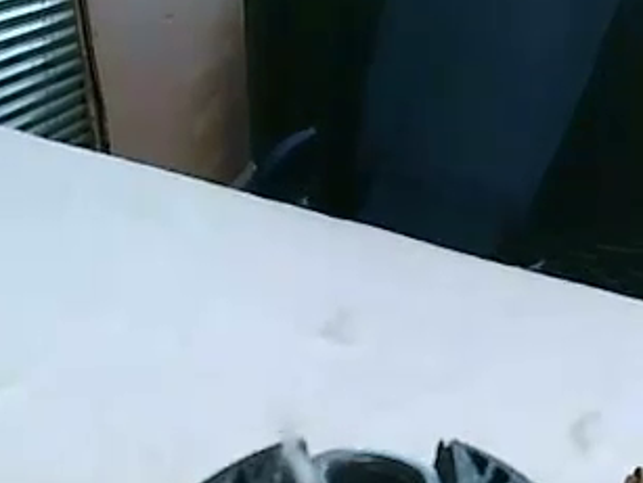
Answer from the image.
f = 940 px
Say whether the point at [470, 143] sits closer to the lens than the point at [181, 412] does. No
Say whether the point at [566, 224] sits closer to the lens than the point at [99, 228] does. No
Say whether the point at [480, 425] sits closer to the lens than the point at [329, 316] does. Yes
Give the depth of the point at [306, 306] relative to the camera. [cm] 43.1 centimetres
Q: distance between the point at [480, 425] and the point at [566, 224]? [cm] 38.3 centimetres
